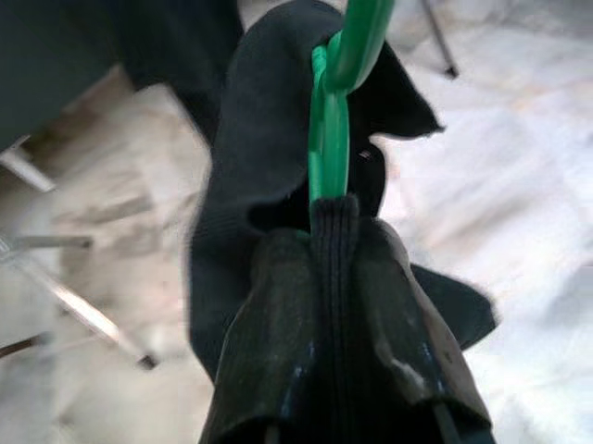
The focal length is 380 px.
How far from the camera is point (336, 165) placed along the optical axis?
8.4cm

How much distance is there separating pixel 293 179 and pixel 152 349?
794 millimetres

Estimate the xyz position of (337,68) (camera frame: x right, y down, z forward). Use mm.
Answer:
(8, -31, 74)

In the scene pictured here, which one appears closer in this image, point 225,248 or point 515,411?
point 225,248

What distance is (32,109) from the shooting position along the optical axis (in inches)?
35.50

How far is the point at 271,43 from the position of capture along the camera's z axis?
0.127m

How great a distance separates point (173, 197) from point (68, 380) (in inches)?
18.61

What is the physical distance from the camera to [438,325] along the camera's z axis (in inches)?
2.42

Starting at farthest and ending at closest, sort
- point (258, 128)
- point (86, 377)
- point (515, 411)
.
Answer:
point (86, 377) → point (515, 411) → point (258, 128)

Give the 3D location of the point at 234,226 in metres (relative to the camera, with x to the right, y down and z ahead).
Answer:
(-0.018, 0.001, 0.103)

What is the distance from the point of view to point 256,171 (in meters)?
0.116

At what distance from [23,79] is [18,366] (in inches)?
25.79

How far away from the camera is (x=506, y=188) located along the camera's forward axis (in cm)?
83.8

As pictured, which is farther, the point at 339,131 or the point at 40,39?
the point at 40,39

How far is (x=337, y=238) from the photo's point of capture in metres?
0.075

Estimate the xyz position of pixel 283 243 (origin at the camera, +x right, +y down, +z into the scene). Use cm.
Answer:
(-0.3, 0.4, 7.7)

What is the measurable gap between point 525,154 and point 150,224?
932mm

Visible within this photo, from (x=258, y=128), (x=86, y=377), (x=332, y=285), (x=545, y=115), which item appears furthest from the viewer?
(x=545, y=115)

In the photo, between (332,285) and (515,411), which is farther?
(515,411)

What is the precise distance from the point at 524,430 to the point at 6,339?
1.062 metres

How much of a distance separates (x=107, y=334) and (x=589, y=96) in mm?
1257

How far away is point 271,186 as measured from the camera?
0.363ft

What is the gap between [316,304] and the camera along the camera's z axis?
0.064 meters
